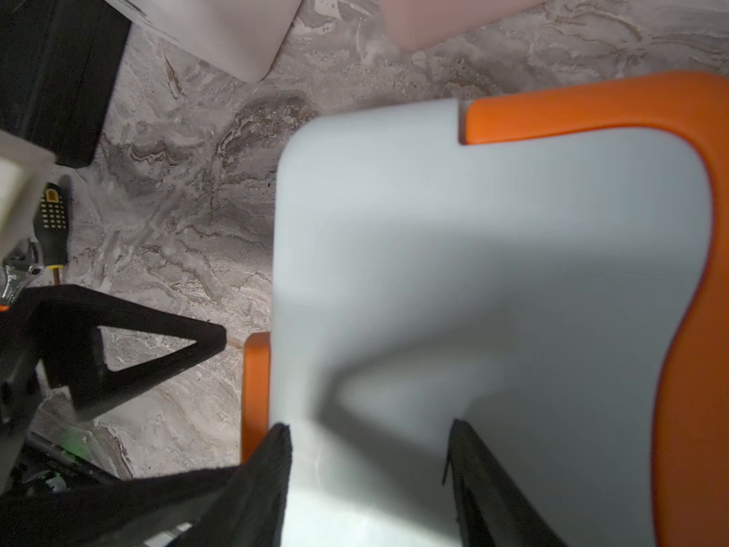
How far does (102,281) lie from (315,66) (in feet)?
1.025

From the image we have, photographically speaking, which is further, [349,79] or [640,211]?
[349,79]

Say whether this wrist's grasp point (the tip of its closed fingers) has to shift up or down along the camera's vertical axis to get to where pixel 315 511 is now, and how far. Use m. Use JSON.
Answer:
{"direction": "down", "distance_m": 0.028}

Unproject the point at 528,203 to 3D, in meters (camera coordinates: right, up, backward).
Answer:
(0.048, 0.019, -0.088)

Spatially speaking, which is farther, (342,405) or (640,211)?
(342,405)

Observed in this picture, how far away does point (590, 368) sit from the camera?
8.3cm

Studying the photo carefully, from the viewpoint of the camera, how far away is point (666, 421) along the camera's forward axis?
0.078m

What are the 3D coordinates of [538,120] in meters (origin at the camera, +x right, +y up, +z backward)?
(0.051, 0.042, -0.088)

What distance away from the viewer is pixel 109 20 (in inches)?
13.72

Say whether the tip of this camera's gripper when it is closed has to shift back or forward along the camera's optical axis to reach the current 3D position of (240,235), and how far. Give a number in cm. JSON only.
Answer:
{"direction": "forward", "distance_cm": 20.2}

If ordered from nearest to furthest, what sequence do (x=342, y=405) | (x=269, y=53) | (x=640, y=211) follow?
1. (x=640, y=211)
2. (x=342, y=405)
3. (x=269, y=53)

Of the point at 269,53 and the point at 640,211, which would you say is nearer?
the point at 640,211

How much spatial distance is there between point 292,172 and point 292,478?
0.333 feet

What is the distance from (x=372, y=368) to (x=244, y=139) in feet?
0.908

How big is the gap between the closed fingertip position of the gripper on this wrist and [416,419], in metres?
0.014

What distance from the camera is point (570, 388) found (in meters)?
0.085

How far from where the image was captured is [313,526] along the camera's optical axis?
0.354 ft

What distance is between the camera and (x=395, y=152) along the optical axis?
0.328 feet

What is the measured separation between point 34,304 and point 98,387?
4.9cm

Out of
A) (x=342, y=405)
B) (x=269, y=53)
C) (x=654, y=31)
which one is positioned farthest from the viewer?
(x=269, y=53)

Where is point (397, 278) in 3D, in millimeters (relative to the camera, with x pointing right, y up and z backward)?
(11, -1, -100)

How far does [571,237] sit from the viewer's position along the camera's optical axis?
0.085 m

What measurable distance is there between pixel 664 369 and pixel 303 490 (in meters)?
0.115

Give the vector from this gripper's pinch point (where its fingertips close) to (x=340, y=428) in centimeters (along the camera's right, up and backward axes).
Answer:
(-1.2, 0.0, -0.9)

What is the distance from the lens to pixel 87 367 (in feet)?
0.550

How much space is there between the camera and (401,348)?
9.9cm

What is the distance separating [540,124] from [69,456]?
0.517 m
